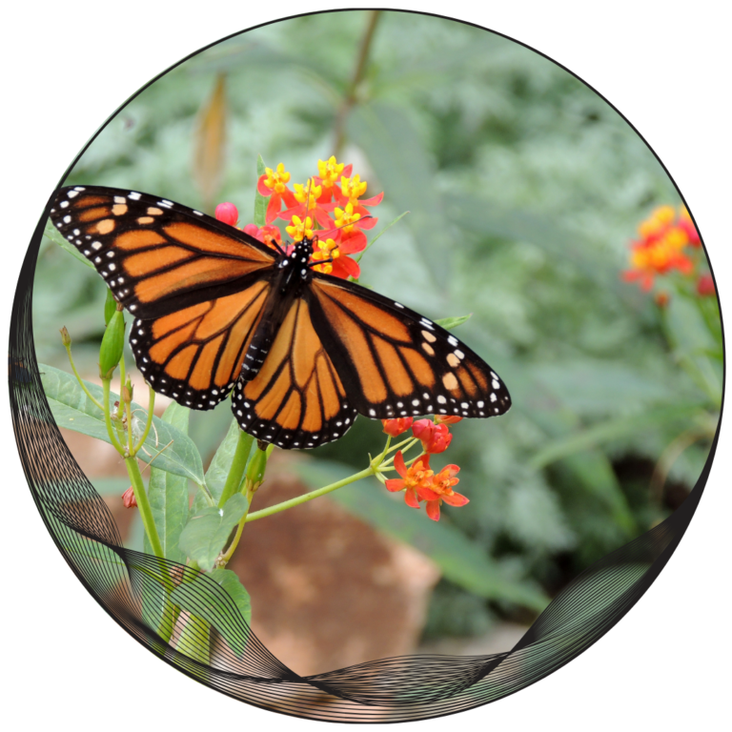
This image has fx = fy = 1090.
distance from the small flower cluster on stem at pixel (315, 214) to the monarch butterfly at pixel (264, 323) is roughly 23 millimeters
Pixel (219, 366) lies at a distance from pixel (100, 219) of about 36 millimeters.
The z-distance from the camera to the monarch butterfly is 209 millimeters.
Measured from the camera, the small flower cluster on stem at pixel (315, 214) is 208 millimeters away.
The real-world distance between pixel (134, 294) and pixel (423, 224) is approximately 123 millimeters.
Between pixel (219, 366) and pixel (423, 224), the one closer to the camera is pixel (219, 366).
Seen from the camera, pixel (100, 219) lies at a depth of 206 millimeters.
